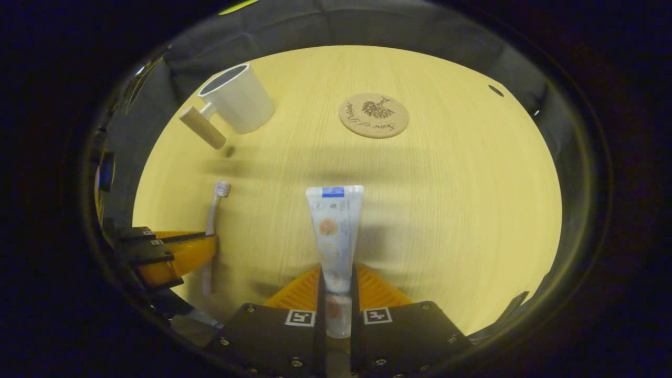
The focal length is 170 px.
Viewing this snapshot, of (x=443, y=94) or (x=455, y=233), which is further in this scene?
(x=443, y=94)

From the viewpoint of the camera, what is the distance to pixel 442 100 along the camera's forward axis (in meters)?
0.194

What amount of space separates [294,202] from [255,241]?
6.5cm

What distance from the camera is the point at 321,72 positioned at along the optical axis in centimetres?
24.2

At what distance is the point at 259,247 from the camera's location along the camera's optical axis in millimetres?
157

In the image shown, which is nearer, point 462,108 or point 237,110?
point 237,110

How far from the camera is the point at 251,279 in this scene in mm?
147

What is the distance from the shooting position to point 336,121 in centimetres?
19.6

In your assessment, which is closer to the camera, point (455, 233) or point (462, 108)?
point (455, 233)

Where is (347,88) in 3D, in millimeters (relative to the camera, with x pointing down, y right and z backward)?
(-186, 17, -215)

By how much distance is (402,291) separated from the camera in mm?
131

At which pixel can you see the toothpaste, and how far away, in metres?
(334, 233), 0.107 metres

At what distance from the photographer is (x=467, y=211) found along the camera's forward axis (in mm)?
145

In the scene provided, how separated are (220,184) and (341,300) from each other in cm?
19.8

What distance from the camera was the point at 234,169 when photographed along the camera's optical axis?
190 millimetres

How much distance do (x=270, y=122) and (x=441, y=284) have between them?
0.316 meters

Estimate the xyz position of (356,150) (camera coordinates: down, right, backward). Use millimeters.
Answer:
(-54, 22, -180)

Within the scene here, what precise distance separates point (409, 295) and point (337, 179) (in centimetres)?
15.7
